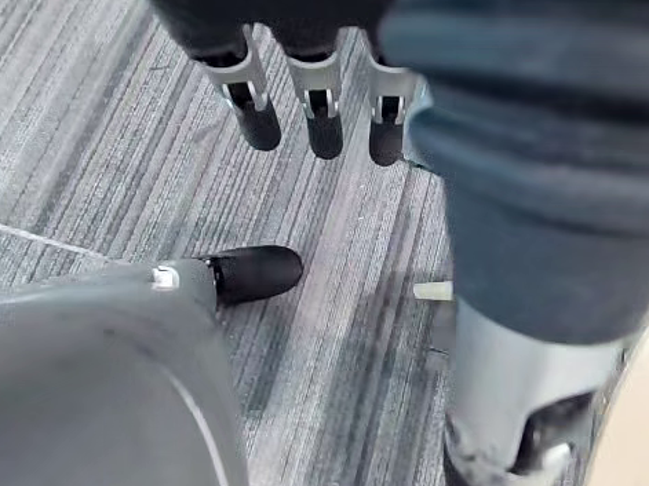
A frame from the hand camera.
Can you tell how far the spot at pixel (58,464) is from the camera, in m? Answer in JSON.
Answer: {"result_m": 0.118}
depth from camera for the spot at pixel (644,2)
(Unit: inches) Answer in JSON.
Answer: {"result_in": 1.4}
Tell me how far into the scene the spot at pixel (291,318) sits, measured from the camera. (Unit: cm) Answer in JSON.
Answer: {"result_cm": 59.1}
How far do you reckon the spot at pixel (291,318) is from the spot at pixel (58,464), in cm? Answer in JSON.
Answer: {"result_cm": 47.6}
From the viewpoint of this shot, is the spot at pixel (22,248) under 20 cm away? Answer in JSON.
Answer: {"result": false}
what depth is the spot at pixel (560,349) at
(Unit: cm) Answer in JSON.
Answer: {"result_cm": 5.9}
